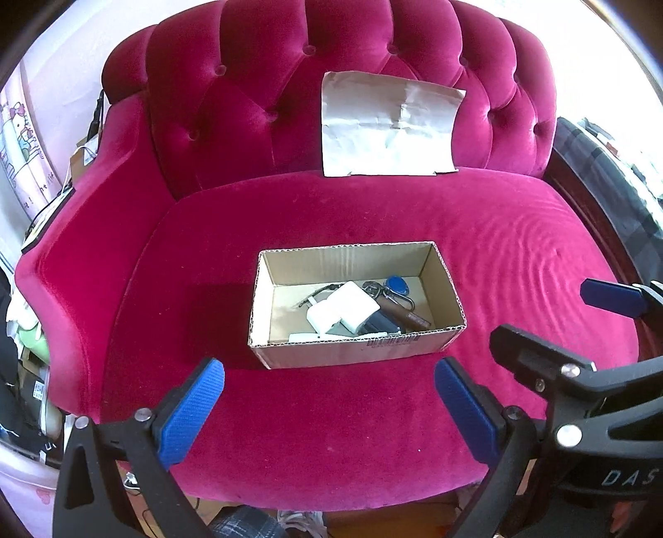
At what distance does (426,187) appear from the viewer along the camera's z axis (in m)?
0.46

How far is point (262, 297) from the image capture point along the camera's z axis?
28.1 cm

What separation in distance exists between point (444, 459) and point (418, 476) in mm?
34

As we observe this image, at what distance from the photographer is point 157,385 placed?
258mm

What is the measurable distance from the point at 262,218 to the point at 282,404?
1.012ft

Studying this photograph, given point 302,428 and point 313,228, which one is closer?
point 302,428

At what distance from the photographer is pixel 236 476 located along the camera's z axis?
206 millimetres

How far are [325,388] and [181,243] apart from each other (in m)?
0.35

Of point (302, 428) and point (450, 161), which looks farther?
point (450, 161)

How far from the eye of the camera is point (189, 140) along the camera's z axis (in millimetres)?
447

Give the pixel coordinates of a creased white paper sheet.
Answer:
(388, 128)

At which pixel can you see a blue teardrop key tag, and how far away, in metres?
(397, 284), 0.328 metres

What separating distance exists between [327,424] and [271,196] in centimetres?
40.3

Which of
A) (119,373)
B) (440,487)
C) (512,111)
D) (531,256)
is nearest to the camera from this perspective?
(440,487)

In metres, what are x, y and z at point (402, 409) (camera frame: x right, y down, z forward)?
(0.081, 0.136, 0.246)

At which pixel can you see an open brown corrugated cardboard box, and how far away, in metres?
[356,304], 0.291 metres

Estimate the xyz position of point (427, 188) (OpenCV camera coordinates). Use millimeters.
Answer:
(201, -196, 459)

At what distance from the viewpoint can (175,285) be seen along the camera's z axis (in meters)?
0.35

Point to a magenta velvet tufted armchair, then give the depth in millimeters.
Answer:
(290,215), 426 millimeters

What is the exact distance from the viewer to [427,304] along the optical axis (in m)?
0.32

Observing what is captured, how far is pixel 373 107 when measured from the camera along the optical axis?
0.42 metres
